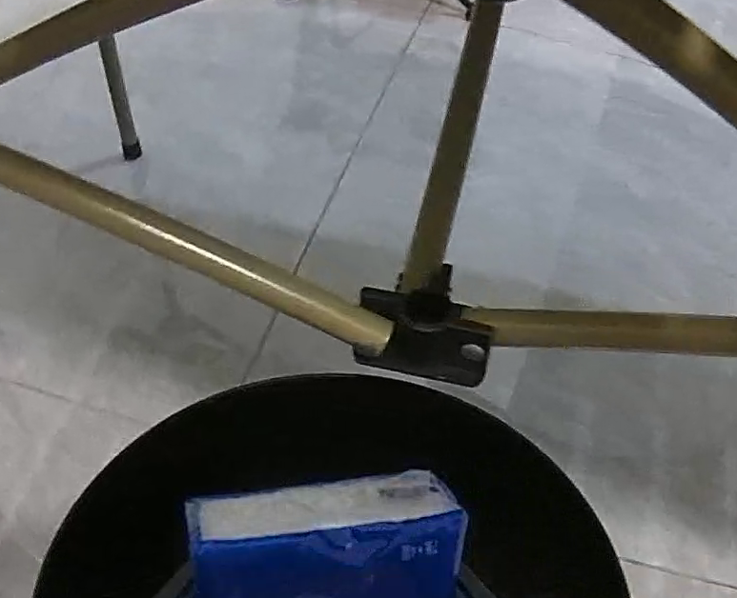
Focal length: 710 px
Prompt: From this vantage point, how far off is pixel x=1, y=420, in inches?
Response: 22.6

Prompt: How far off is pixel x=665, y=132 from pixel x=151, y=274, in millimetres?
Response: 697

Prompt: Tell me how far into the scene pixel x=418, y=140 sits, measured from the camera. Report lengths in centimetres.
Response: 84.9

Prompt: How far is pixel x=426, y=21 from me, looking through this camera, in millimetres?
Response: 1060

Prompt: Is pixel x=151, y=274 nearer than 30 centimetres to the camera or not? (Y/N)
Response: N

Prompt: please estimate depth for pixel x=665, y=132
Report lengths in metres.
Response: 0.908

